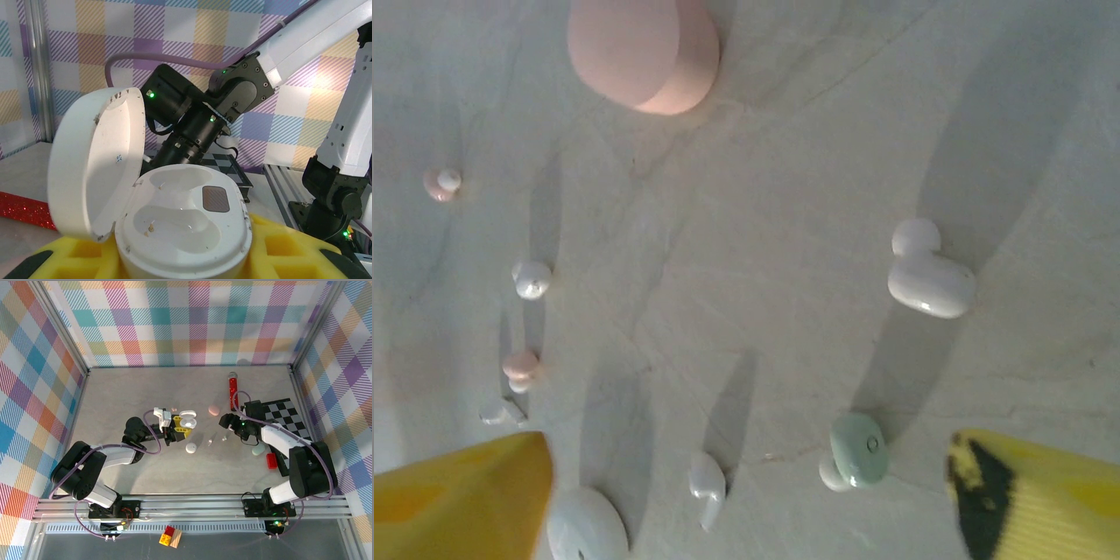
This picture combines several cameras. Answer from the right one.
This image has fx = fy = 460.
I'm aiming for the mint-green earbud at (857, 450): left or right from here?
Right.
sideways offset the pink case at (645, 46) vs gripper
Left 33 millimetres.
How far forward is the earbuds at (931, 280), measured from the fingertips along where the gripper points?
Roughly 37 millimetres.
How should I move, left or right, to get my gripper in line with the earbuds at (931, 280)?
Right.
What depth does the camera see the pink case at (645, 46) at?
Roughly 145 millimetres.
